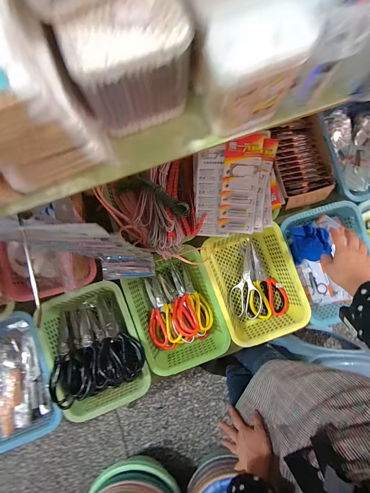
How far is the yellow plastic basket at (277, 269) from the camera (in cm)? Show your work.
Edge pixels: (233, 234), (273, 340)
Real size parallel to the image plane ≈ 31.5 cm
Apparent size = √((273 - 233)² + (340 - 234)²) = 113 px
Focal length ≈ 240 px
Depth = focal length × real size / apparent size = 240 × 31.5 / 113 = 66.9 cm
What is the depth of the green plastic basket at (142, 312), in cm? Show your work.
Edge pixels: (158, 258), (198, 366)
Real size parallel to the image plane ≈ 31.4 cm
Apparent size = √((198 - 158)² + (366 - 258)²) = 115 px
Depth = focal length × real size / apparent size = 240 × 31.4 / 115 = 65.5 cm
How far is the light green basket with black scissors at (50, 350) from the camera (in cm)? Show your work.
Edge pixels: (70, 292), (112, 411)
Real size parallel to the image plane ≈ 32.1 cm
Apparent size = √((112 - 70)² + (411 - 292)²) = 126 px
Depth = focal length × real size / apparent size = 240 × 32.1 / 126 = 61.1 cm
